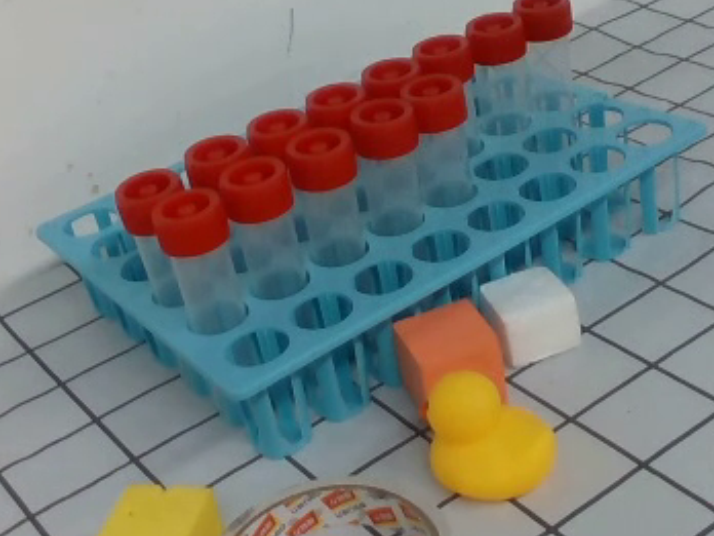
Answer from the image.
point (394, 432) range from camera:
51.9 centimetres
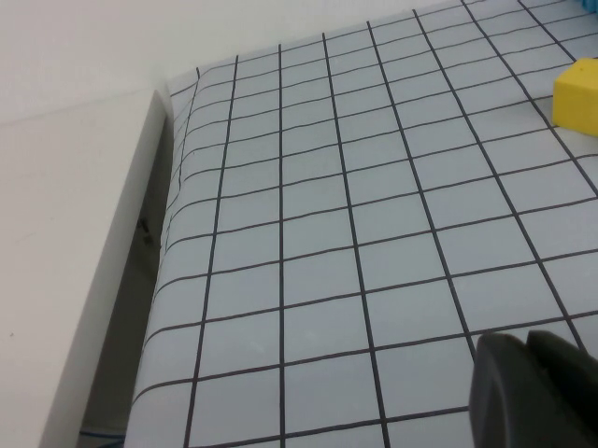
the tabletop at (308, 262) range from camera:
35.1 centimetres
